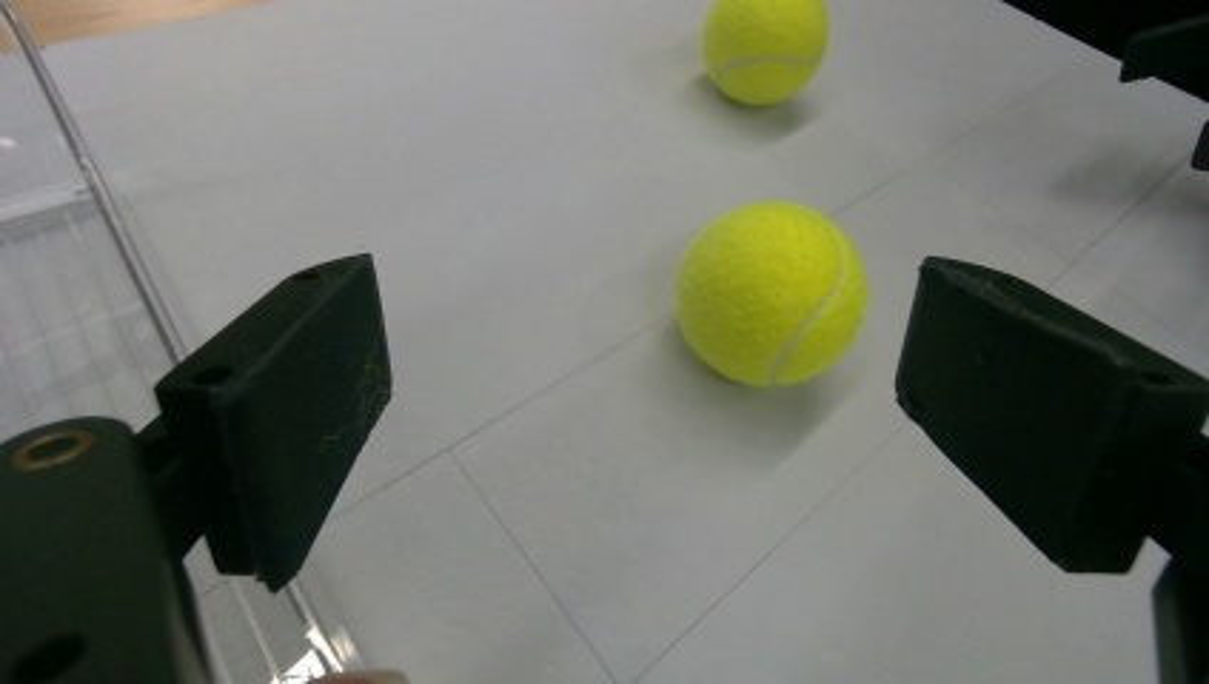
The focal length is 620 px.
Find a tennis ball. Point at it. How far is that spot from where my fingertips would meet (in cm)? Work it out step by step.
Where the fingertips would meet: at (631, 315), depth ≈ 10.8 cm
Tennis ball: at (774, 292), depth ≈ 19.4 cm
Ahead = object depth - fingertip depth = 19.4 - 10.8 = 8.6 cm
Right of the fingertips ≈ 4.8 cm
Down from the fingertips ≈ -1.1 cm
Straight-line distance = √(ahead² + right² + down²) = √(8.6² + 4.8² + (-1.1)²) = 9.9 cm
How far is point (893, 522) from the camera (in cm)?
21.5
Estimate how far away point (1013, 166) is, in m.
0.36
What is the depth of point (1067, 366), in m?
0.07
